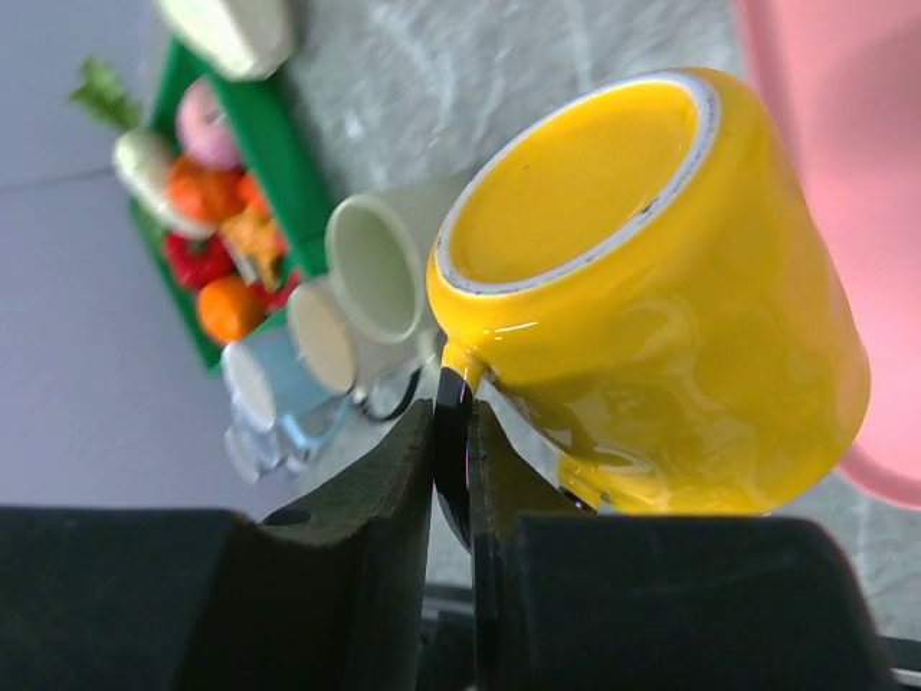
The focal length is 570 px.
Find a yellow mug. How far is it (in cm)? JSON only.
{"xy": [631, 272], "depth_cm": 9.5}
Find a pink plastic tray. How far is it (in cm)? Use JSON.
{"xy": [832, 64], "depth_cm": 21.7}
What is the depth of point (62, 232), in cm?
78.0
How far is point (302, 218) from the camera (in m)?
0.464
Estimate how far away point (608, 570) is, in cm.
3.1
